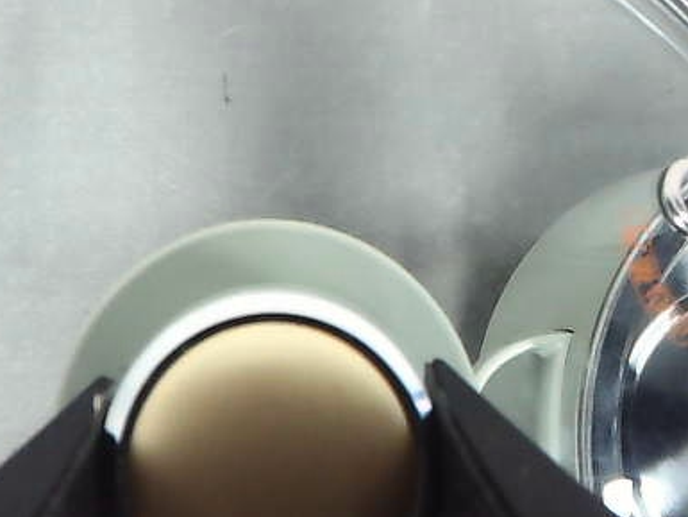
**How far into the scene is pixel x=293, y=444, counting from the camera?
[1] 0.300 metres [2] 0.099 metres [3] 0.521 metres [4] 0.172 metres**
2

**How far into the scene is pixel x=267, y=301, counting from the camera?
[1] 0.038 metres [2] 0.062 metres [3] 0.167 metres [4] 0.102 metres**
4

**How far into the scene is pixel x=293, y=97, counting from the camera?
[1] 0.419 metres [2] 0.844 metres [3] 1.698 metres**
1

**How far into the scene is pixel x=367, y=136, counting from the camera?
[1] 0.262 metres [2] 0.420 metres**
2

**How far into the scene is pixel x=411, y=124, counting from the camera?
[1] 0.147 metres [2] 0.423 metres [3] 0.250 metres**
2

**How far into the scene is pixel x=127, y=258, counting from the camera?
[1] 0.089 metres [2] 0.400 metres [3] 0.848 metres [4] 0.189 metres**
2

